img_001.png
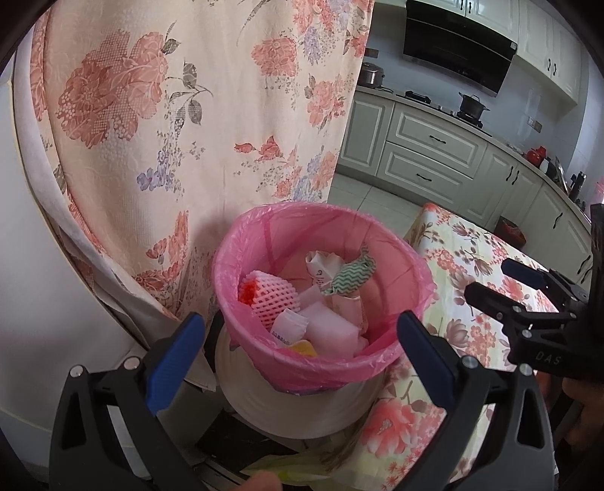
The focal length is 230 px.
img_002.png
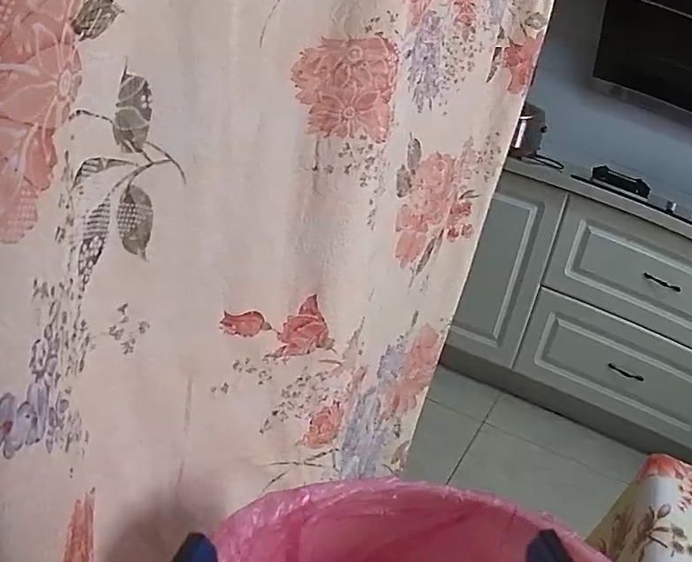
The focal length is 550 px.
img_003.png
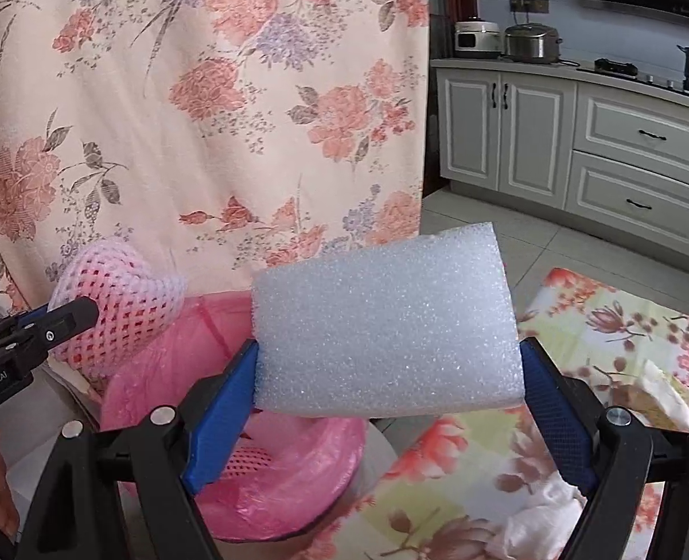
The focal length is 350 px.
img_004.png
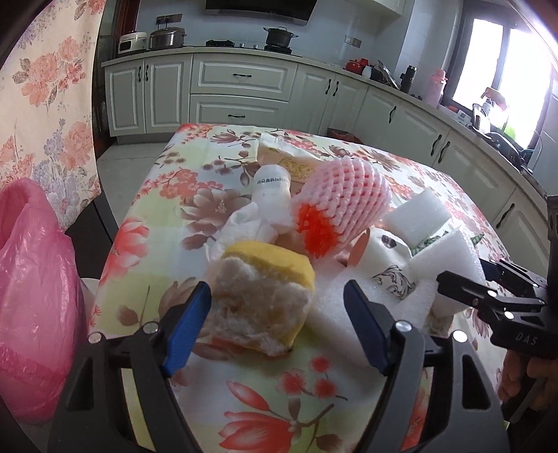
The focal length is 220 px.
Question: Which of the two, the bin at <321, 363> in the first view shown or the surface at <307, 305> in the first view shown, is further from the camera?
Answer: The surface at <307, 305> in the first view shown is the more distant one.

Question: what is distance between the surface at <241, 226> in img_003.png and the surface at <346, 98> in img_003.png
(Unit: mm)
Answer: Roughly 232 millimetres.

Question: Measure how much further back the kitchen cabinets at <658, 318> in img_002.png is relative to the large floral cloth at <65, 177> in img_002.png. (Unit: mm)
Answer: 1387 millimetres farther.

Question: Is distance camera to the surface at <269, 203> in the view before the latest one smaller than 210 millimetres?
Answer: No

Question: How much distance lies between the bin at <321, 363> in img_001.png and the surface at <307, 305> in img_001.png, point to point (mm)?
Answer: roughly 163 millimetres

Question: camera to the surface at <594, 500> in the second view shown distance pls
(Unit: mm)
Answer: 1374 millimetres.

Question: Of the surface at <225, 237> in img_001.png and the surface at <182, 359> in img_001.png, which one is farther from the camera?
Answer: The surface at <225, 237> in img_001.png is the farther one.

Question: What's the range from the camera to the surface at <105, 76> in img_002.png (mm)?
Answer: About 170 millimetres from the camera.

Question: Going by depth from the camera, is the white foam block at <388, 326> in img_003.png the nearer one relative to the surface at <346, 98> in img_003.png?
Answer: Yes

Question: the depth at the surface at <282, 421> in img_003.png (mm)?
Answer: The camera is 353 millimetres from the surface at <282, 421> in img_003.png.

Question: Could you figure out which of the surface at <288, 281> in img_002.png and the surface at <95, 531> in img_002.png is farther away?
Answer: The surface at <288, 281> in img_002.png, I'd say.

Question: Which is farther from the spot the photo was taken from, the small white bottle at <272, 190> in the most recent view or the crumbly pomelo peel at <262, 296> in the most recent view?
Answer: That's the small white bottle.

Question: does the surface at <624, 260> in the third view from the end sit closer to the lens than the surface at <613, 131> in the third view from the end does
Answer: Yes

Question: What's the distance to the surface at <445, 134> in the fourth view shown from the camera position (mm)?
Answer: Around 733 millimetres.

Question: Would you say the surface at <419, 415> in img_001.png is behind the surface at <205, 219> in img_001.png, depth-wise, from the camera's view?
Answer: No

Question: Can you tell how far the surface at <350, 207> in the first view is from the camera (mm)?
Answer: I'd say 1586 millimetres.

